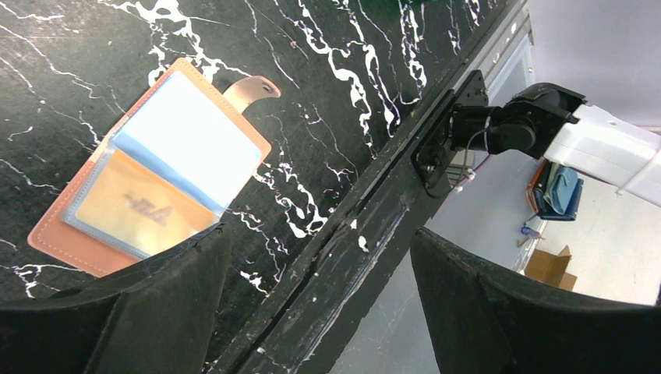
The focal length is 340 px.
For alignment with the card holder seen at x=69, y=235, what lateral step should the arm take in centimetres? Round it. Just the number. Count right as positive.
-14
